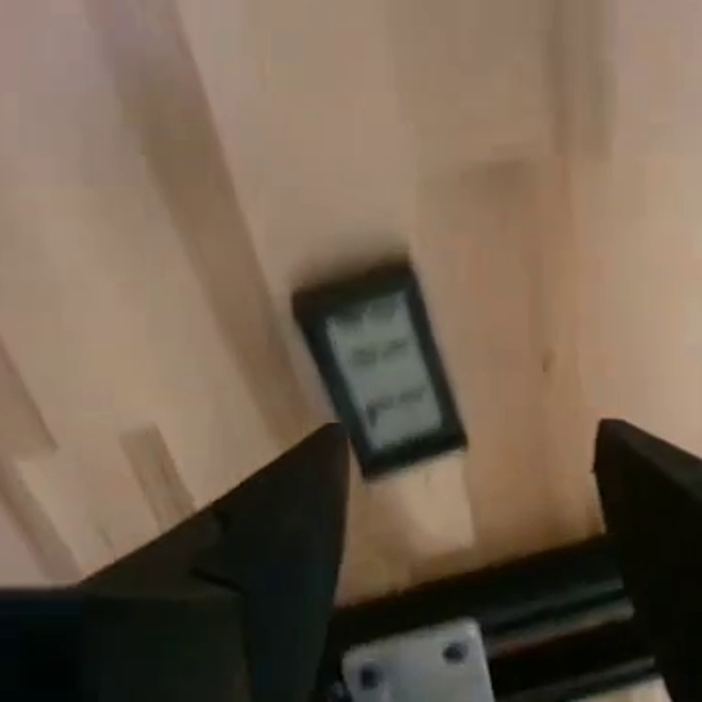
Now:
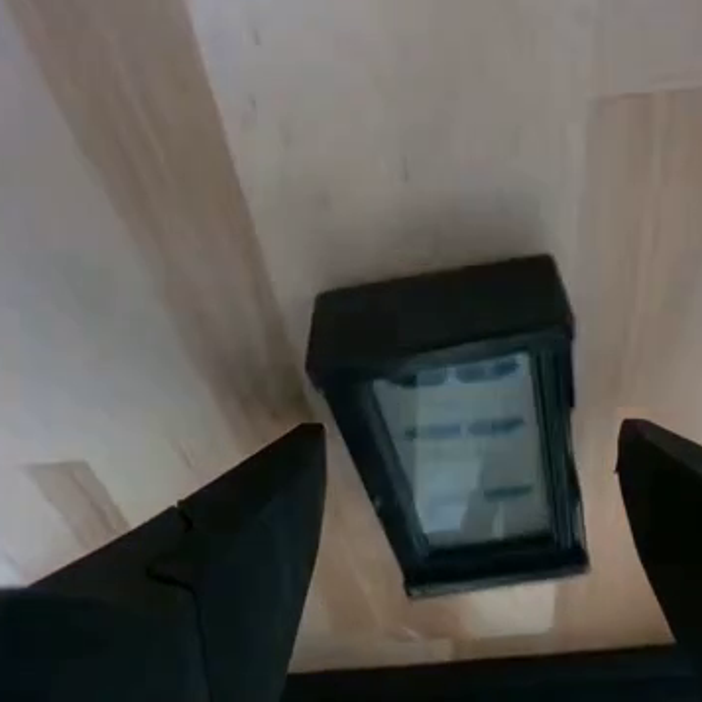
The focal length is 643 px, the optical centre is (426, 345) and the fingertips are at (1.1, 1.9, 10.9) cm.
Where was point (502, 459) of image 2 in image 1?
[402, 367]
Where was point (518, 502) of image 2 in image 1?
[418, 400]
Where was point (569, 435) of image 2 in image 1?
[436, 349]
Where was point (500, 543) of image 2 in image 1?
[413, 434]
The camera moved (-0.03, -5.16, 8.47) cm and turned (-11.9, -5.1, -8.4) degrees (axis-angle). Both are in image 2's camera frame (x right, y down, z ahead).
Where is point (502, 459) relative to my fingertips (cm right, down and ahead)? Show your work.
Match in image 1: (402, 367)
Lens distortion: small
Corrected for the turn = (402, 367) rotated by (11.9, 5.1, 8.4) degrees = (466, 233)
Parallax in y = 233 − 459 = -226 px
Pixels from centre = 233 − 345 = -112 px
Depth = (focal length × move down − pixels from centre × move ahead) ÷ parallax = (643 × (-5.16) − (-112) × 8.47) ÷ (-226) = (-3317.88 − (-948.64)) ÷ (-226) = -2369.24 ÷ (-226) = 10.5 cm
Right of the camera = (x − centre x) × depth ÷ focal length = (502 − 426) × 10.5 ÷ 643 = 1.2 cm
Down from the camera = (y − centre y) × depth ÷ focal length = (459 − 345) × 10.5 ÷ 643 = 1.9 cm
Offset = (right, down, depth) − fingertips = (1.2, 1.9, 10.5) − (1.1, 1.9, 10.9) = (0.1, 0.0, -0.4) cm
Is that point where the fingertips would close? yes
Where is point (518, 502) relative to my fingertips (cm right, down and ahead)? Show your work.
Match in image 1: (418, 400)
Lens distortion: small
Corrected for the turn = (418, 400) rotated by (11.9, 5.1, 8.4) degrees = (477, 269)
Parallax in y = 269 − 502 = -233 px
Pixels from centre = 269 − 345 = -76 px
Depth = (focal length × move down − pixels from centre × move ahead) ÷ parallax = (643 × (-5.16) − (-76) × 8.47) ÷ (-233) = (-3317.88 − (-643.72)) ÷ (-233) = -2674.16 ÷ (-233) = 11.5 cm
Right of the camera = (x − centre x) × depth ÷ focal length = (518 − 426) × 11.5 ÷ 643 = 1.6 cm
Down from the camera = (y − centre y) × depth ÷ focal length = (502 − 345) × 11.5 ÷ 643 = 2.8 cm
Offset = (right, down, depth) − fingertips = (1.6, 2.8, 11.5) − (1.1, 1.9, 10.9) = (0.5, 0.9, 0.6) cm
Is that point where the fingertips would close? maybe
